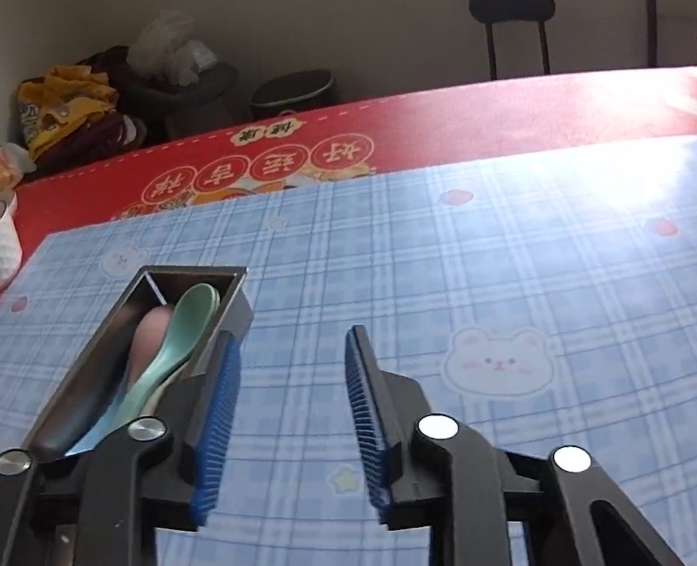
Need depth of the spot at pixel [561, 52] from the camera. Report lengths in mm. Answer in JSON.
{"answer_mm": 1115}
Please estimate how far the spot at pixel [643, 264] lies from the spot at pixel [561, 52]. Report lengths in mm. Answer in JSON.
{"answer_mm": 1167}
Work out how much farther the spot at pixel [339, 35] lies from the camera than the spot at pixel [643, 264] does. Report lengths in mm. Answer in JSON.
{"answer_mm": 851}
